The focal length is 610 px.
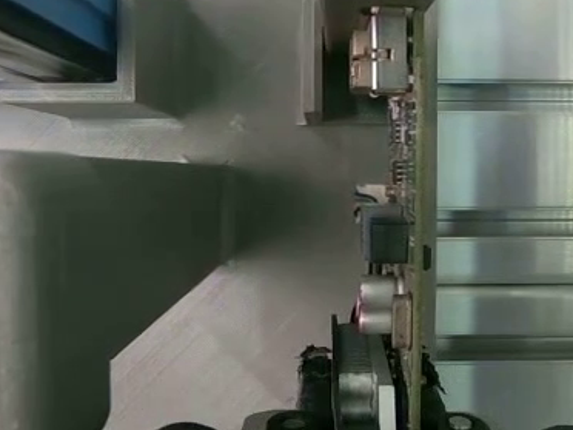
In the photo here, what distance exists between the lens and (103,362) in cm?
6.3

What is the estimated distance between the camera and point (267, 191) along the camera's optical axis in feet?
0.612

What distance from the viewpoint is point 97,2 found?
0.455 ft

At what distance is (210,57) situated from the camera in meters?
0.185

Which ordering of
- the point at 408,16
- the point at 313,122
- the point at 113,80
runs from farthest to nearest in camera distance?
the point at 313,122
the point at 113,80
the point at 408,16

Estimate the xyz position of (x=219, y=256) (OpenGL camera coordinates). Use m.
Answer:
(-0.019, -0.012, -0.181)

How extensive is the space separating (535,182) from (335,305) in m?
0.074

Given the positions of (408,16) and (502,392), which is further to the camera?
(502,392)

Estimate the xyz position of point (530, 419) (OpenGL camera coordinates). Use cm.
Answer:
(7.9, -6.6, -19.2)

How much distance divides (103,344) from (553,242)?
16.1cm

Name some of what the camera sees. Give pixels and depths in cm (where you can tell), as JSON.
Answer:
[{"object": "gpu", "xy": [412, 171]}, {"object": "holder", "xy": [159, 48], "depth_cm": 16.3}]

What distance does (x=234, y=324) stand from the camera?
0.626ft

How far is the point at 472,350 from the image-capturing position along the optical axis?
192 mm

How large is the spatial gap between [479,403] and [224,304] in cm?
8.8

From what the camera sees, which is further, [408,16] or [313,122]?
[313,122]

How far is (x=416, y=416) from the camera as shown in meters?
0.110

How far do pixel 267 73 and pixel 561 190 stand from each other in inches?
3.91

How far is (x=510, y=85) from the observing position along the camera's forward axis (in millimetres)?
184
